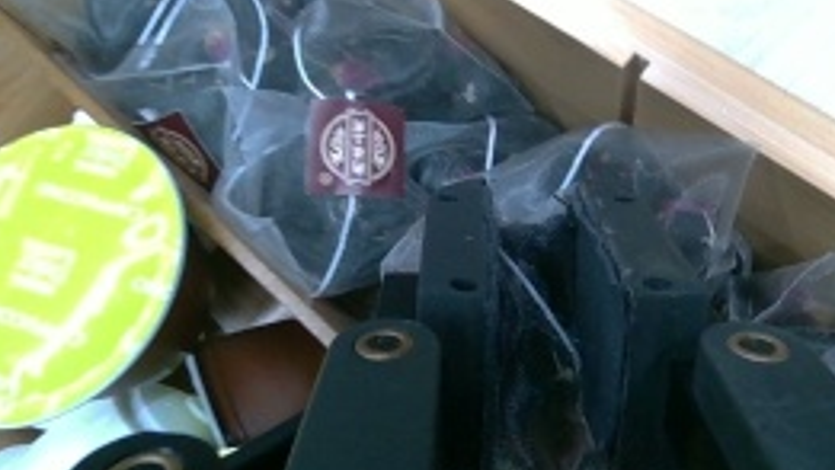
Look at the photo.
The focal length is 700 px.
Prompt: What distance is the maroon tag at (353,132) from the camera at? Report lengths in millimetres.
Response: 143 mm from the camera.

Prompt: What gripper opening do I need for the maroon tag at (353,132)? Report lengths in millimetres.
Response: Somewhere near 19 mm.

